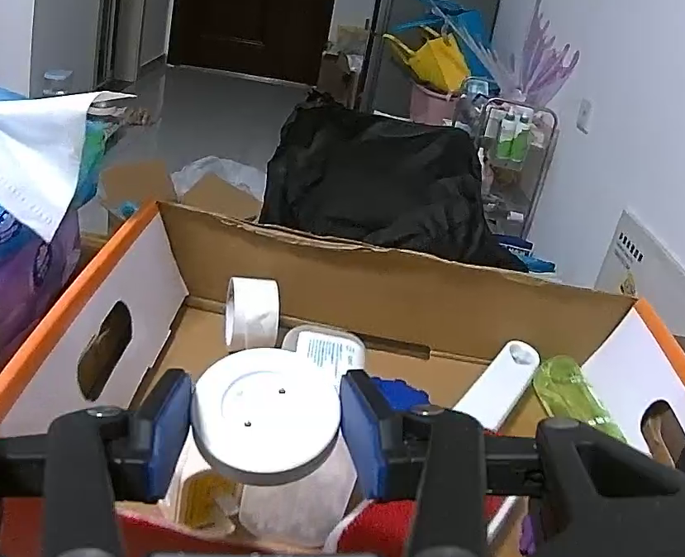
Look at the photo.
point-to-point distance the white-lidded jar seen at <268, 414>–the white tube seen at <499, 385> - 25.1cm
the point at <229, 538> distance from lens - 17.5cm
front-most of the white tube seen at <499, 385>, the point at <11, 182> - the point at <11, 182>
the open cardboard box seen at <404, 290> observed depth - 39.5cm
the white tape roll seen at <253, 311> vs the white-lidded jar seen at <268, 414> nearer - the white-lidded jar
